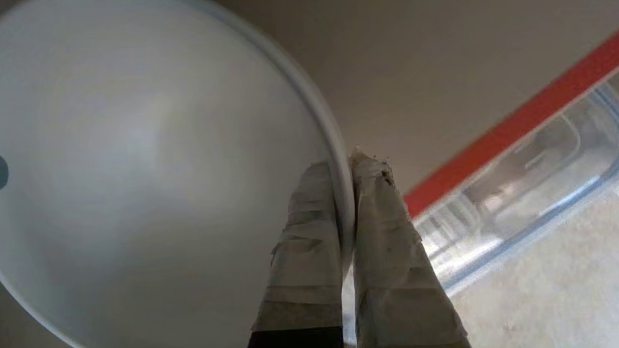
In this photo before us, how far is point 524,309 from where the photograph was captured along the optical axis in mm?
595

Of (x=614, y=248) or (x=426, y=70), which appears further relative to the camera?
(x=614, y=248)

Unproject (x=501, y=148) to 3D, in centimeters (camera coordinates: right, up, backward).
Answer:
(6.8, 0.9, -14.4)

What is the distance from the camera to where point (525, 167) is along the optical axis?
0.324 metres

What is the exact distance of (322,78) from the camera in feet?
0.539

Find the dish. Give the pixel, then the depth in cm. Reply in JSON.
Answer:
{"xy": [125, 171], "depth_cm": 16.3}

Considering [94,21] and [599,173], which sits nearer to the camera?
[94,21]

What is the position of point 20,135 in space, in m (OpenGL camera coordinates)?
(-0.104, 0.014, -0.145)

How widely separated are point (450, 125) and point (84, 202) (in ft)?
0.467

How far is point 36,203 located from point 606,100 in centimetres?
35.4

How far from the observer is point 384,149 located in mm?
158

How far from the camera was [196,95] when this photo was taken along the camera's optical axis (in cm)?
15.3

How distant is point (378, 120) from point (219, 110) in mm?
61

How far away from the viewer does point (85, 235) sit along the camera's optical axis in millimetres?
158

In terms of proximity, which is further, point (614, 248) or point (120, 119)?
point (614, 248)

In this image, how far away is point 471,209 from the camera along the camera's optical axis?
336 millimetres

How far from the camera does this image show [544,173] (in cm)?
31.4

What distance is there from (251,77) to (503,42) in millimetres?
88
